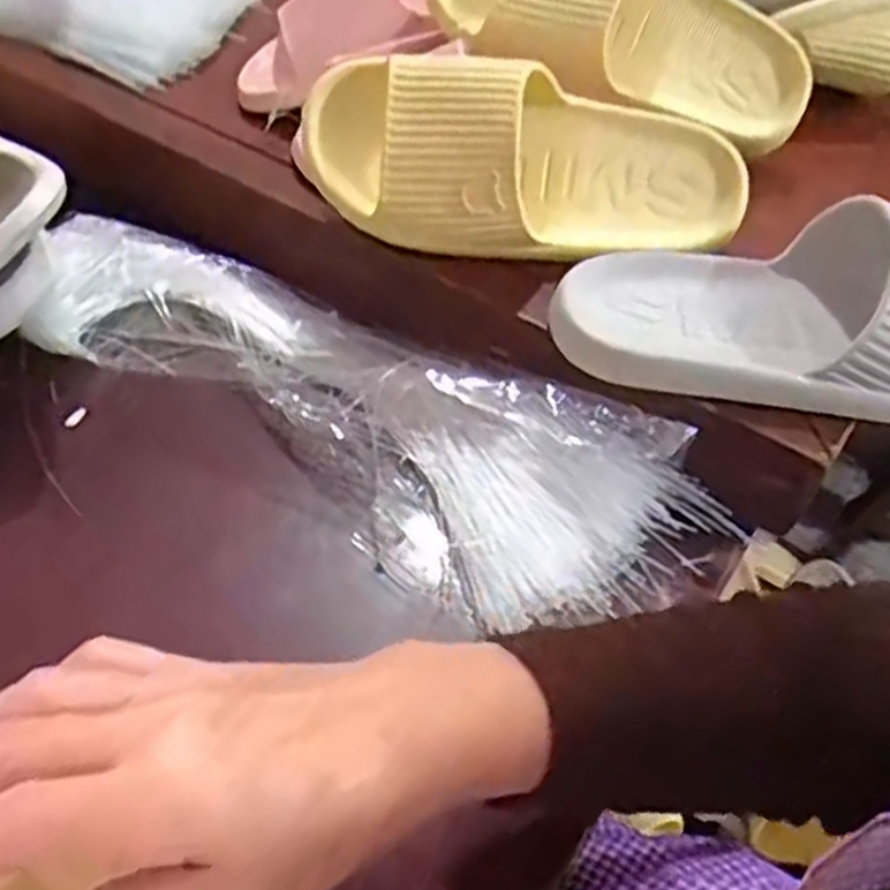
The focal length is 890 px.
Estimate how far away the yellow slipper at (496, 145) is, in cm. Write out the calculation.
Edges: (301, 150), (749, 173)
Real size across the line of sight: about 24.7 cm
Size in the image = sqrt((749 - 301)^2 + (173 - 150)^2) = 449 px
Depth = focal length * real size / size in the image = 890 * 24.7 / 449 = 49.0 cm
